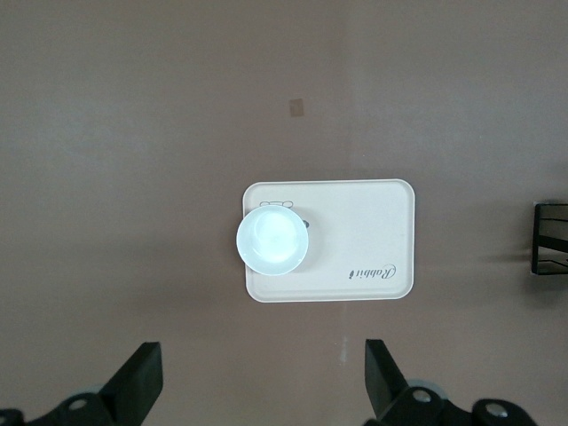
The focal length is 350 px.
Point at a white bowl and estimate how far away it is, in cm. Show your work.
Location: (272, 241)
Edges: (236, 240), (308, 240)
Size in the image = 308 - 236 = 72 px
True size ~ 12.1 cm
Depth = focal length * true size / size in the image = 350 * 12.1 / 72 = 58.8 cm
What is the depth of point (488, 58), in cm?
58.9
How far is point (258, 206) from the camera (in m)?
0.619
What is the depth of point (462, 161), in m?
0.611
